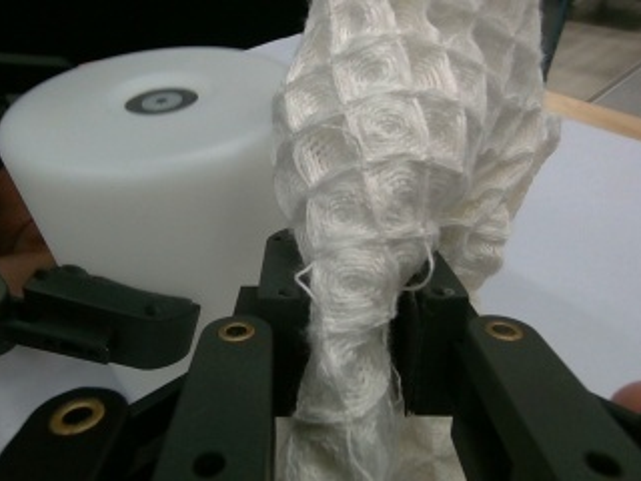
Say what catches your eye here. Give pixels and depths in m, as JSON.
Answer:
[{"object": "waffle cloth", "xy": [405, 151], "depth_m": 0.073}]

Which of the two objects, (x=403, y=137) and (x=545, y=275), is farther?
(x=545, y=275)

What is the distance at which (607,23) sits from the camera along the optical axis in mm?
2818

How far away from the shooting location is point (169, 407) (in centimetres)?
6.7

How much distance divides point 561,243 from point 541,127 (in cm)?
19.3

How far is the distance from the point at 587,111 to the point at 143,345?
1.535ft

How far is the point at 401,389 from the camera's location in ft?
0.275

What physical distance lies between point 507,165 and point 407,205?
35 mm

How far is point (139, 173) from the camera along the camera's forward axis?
11.2cm

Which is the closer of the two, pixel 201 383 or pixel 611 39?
pixel 201 383

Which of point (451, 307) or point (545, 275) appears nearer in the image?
point (451, 307)

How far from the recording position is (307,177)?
0.078 metres

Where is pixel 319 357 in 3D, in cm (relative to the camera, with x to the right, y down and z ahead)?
(0.0, 2.0, 7.6)

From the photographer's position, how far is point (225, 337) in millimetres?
70

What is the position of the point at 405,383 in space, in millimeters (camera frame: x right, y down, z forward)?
(16, 27, 82)

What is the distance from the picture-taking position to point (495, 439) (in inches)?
2.58

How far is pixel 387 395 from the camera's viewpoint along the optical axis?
0.255 ft

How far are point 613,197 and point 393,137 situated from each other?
290mm
